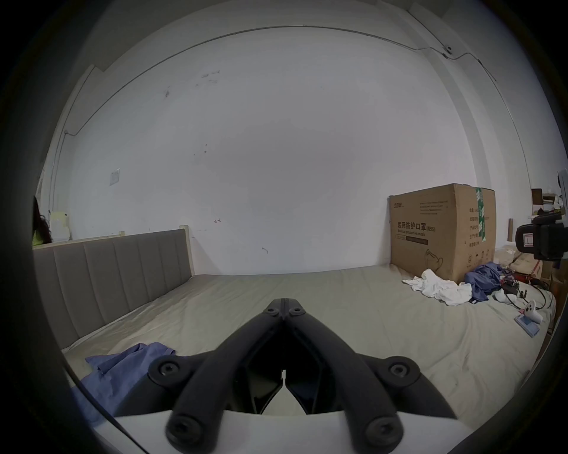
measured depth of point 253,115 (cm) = 109.1
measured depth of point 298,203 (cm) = 111.2
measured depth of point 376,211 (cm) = 108.4
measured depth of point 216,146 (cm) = 111.9
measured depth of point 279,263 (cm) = 114.0
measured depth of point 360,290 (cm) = 73.2
